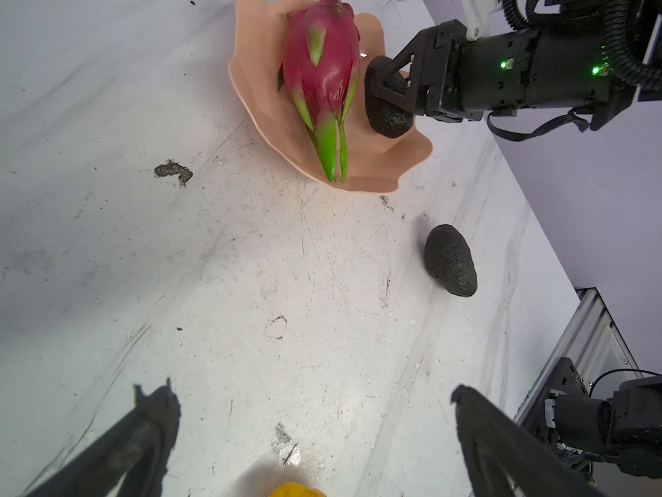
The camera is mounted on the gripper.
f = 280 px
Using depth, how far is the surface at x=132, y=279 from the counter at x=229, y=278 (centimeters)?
8 centimeters.
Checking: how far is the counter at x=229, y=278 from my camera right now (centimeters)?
26 centimeters.
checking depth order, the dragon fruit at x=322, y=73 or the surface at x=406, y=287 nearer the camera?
The dragon fruit at x=322, y=73.
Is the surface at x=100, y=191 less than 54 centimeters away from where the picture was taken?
Yep.
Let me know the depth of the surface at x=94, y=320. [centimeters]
20 centimeters.
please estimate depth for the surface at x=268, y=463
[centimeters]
23 centimeters.
